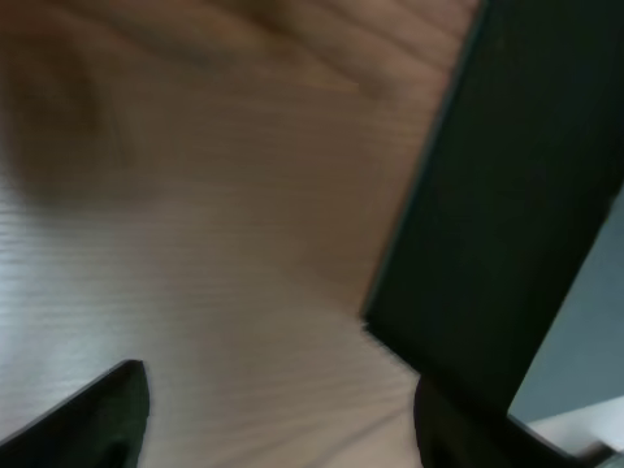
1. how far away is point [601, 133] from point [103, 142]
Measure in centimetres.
I get 16.2 centimetres.
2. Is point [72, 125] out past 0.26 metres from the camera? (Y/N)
N.
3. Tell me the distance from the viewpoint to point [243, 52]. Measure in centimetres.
Close to 14.1 centimetres.
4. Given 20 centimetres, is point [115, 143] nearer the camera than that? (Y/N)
Y.
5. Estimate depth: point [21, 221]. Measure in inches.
It's roughly 4.8 inches from the lens.
